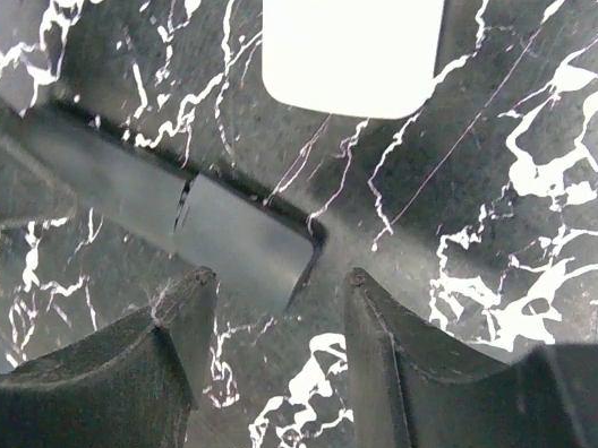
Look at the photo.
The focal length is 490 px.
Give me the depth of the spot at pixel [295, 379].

Depth: 9.0 inches.

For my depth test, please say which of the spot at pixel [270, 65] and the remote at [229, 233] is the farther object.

The remote at [229, 233], I'd say.

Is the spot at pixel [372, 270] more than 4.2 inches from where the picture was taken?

yes

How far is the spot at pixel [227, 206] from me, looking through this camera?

Maybe 7.6 inches.

